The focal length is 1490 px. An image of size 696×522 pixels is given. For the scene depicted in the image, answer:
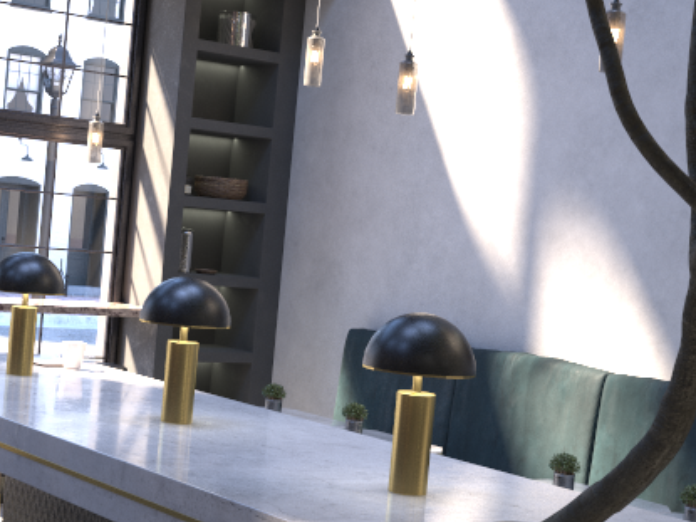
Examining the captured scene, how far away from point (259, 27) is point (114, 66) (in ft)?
2.95

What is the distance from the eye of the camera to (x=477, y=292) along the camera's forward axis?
23.8ft

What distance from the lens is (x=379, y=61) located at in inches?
313

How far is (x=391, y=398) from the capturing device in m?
7.41

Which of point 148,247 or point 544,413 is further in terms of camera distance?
point 148,247

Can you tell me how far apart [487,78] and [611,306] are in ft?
4.51

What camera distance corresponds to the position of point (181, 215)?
26.5ft

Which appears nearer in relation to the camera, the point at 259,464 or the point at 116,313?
the point at 259,464

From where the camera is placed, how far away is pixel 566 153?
6.87 meters

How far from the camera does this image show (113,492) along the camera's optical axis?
11.6ft

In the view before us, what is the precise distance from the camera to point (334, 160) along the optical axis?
8.19m

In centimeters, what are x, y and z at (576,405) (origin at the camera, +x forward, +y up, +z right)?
(650, -63, 99)

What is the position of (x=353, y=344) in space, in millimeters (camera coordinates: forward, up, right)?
(7718, -435, 24)

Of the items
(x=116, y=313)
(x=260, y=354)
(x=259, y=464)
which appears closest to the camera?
(x=259, y=464)

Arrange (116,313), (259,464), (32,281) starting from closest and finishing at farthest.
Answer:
1. (259,464)
2. (32,281)
3. (116,313)

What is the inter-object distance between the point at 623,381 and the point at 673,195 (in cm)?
82

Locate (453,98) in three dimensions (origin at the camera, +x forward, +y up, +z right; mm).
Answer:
(7477, 813, 526)

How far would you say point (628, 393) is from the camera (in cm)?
630

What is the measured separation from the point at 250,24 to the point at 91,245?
1540mm

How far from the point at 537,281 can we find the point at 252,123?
2.32 meters

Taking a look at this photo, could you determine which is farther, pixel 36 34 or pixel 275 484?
pixel 36 34

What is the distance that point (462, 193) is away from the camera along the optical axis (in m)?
7.39

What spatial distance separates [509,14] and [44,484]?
413cm
